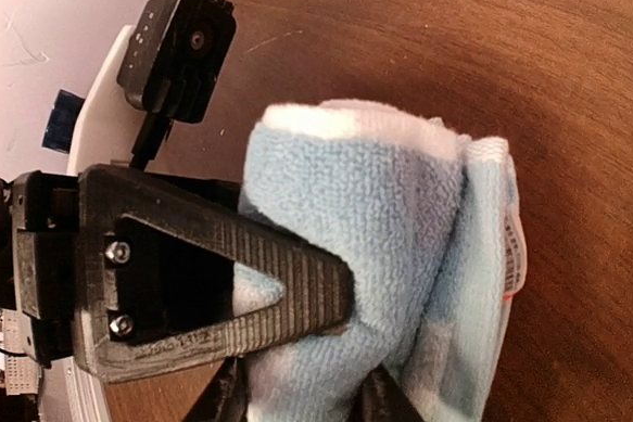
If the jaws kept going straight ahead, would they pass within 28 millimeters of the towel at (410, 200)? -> no
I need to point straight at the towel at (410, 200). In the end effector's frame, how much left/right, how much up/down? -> 2.4 centimeters to the right, 5.0 centimeters up
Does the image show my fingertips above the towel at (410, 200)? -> no
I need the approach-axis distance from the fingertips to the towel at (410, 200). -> 0.9 centimeters
